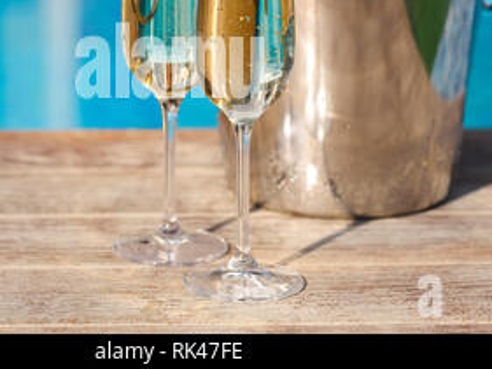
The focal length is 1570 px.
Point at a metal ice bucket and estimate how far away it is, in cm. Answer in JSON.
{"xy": [368, 23], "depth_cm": 95.7}
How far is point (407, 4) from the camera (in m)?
0.959
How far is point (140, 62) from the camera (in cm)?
89.0
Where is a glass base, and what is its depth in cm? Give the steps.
Location: (246, 282)
Opposite edges: (184, 282), (305, 282)
Apparent size = 305 - 184 = 121 px
Physical size: about 6.7 cm
Distance = focal length * physical size / apparent size = 1570 * 6.7 / 121 = 86.9 cm
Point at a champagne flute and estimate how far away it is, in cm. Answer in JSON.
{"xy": [244, 58], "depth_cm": 82.4}
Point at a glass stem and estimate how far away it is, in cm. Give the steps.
Location: (242, 194)
Opposite edges: (242, 123), (242, 264)
Apparent size = 264 - 123 = 141 px
Physical size: about 7.9 cm
Distance = focal length * physical size / apparent size = 1570 * 7.9 / 141 = 88.0 cm
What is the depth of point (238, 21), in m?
0.821
